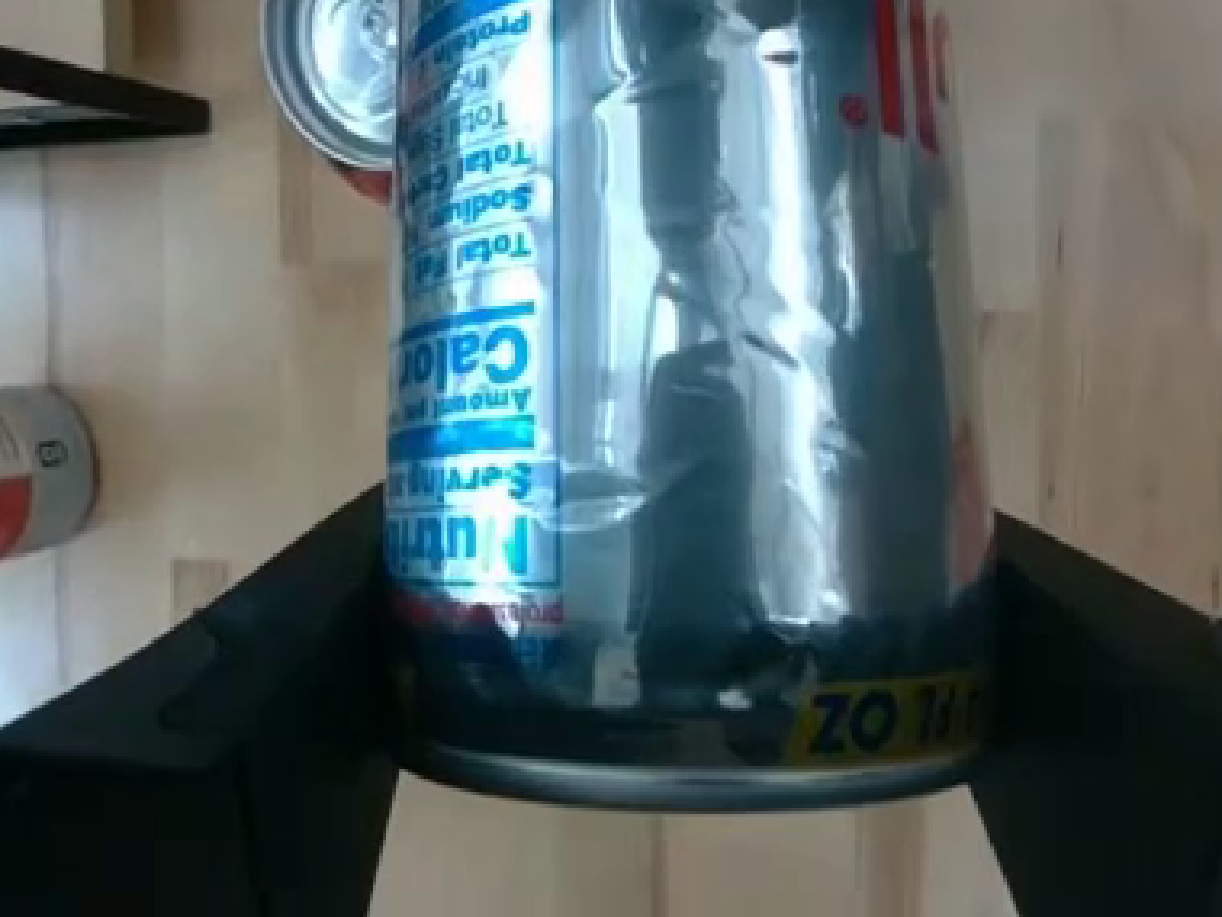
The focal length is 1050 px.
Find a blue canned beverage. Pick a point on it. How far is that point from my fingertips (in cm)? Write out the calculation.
Where the fingertips would meet: at (671, 529), depth ≈ 11.0 cm
Blue canned beverage: at (689, 509), depth ≈ 7.4 cm
Ahead = object depth - fingertip depth = 7.4 - 11.0 = -3.6 cm
Right of the fingertips ≈ -0.2 cm
Down from the fingertips ≈ -0.8 cm
Total distance = √(ahead² + right² + down²) = √((-3.6)² + (-0.2)² + (-0.8)²) = 3.7 cm
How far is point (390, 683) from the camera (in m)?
0.082
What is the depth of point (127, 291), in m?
0.344
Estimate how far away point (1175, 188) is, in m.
0.249
